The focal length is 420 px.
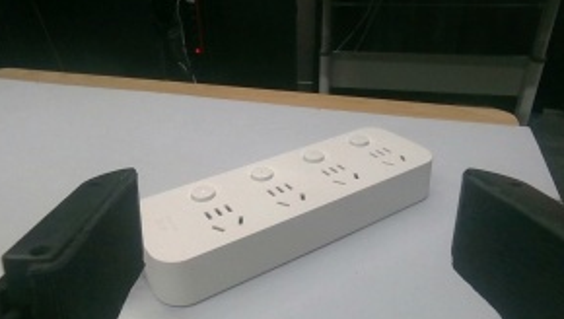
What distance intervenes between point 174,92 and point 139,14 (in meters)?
1.177

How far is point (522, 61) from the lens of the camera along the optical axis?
1.710 metres

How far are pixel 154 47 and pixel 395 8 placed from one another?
118.7 cm

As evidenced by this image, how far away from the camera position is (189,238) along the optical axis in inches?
8.72

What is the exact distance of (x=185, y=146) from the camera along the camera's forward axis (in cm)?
38.8

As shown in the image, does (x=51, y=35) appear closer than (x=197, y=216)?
No

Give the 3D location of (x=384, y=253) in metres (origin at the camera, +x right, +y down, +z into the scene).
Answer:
(0.061, 0.057, 0.258)

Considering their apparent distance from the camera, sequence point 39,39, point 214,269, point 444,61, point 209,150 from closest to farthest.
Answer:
point 214,269 → point 209,150 → point 39,39 → point 444,61

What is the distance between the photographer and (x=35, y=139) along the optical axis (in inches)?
15.96

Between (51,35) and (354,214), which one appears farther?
(51,35)

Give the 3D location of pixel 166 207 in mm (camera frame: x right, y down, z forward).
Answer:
(-69, 28, 247)

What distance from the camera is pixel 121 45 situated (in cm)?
160.8

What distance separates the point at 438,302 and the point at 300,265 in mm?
76

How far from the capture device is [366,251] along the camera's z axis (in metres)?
0.260

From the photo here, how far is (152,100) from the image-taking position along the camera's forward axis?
1.641 ft

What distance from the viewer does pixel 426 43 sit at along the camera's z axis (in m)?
2.146

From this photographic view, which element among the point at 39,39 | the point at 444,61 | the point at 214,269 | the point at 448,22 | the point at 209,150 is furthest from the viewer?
the point at 448,22

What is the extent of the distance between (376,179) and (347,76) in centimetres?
170.0

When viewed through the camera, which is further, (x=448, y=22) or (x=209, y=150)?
(x=448, y=22)

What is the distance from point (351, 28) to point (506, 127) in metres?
1.914

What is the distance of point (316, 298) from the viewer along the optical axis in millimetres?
226

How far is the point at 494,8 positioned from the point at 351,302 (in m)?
2.147

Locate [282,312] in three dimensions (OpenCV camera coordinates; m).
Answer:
(0.000, 0.079, 0.217)
